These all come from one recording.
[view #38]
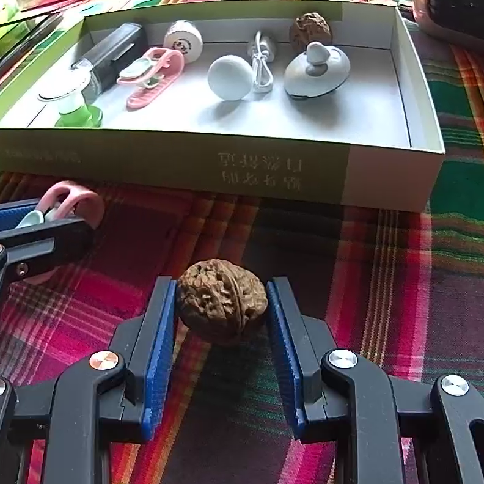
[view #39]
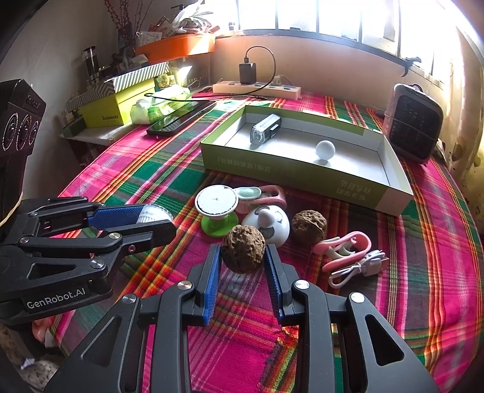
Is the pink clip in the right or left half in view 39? Right.
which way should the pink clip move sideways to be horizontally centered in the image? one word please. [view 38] Right.
